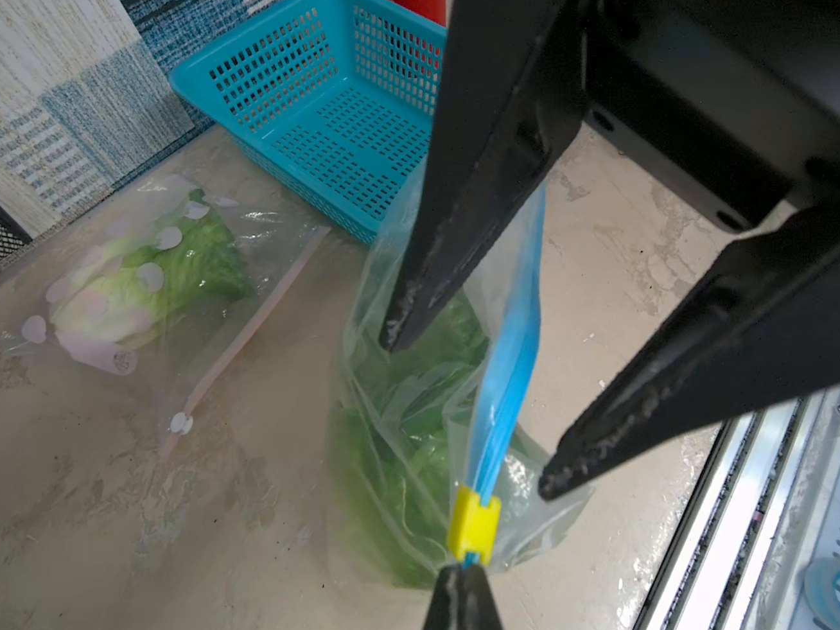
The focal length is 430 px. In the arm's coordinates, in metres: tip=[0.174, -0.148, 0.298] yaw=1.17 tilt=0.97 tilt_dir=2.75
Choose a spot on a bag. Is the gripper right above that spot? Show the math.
Bag: pixel (173, 284)
Going straight down, the gripper lands at: (468, 589)
Error right in the image: about -0.265 m
Error up in the image: about 0.226 m
Image right, in the arm's axes = (cos(yaw), sin(yaw)) = (cos(1.17), sin(1.17)) = (0.390, 0.921)
Image up, in the arm's axes = (-sin(yaw), cos(yaw)) = (-0.921, 0.390)
Move = error right * image right + error up * image up = -0.265 * (0.390, 0.921) + 0.226 * (-0.921, 0.390) = (-0.311, -0.156) m
New position = tip + move = (0.174, -0.148) + (-0.311, -0.156) = (-0.137, -0.304) m
Length of the move = sqrt((-0.311)^2 + (-0.156)^2) = 0.348 m
Lined up (within 0.02 m)? 0.348 >= 0.02, so no
